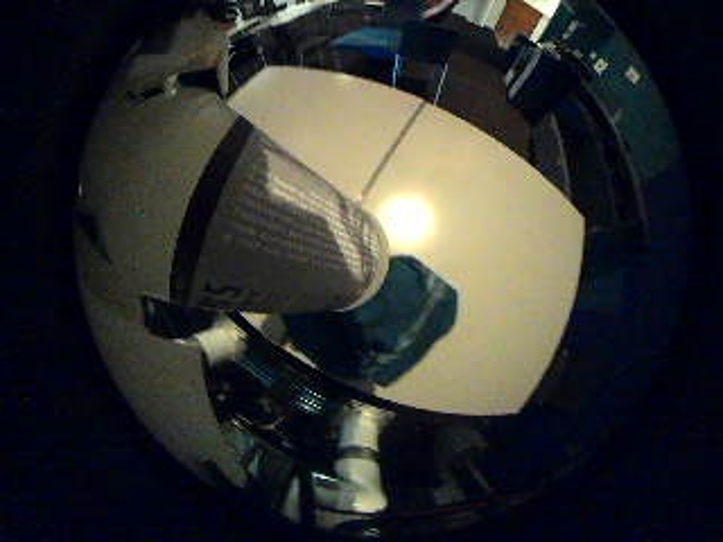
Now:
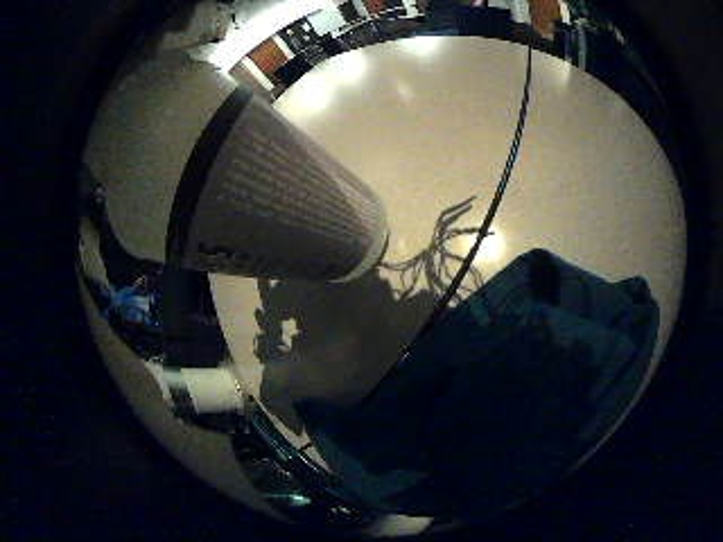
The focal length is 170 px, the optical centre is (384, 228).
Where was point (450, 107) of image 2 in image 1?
[341, 173]
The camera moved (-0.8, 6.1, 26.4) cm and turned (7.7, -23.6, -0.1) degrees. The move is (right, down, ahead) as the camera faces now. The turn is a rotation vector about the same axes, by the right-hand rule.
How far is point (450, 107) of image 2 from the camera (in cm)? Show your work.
Same point in image 1: (341, 173)
Lens distortion: too large to triangulate
Depth by eye ≈ 16.3 cm
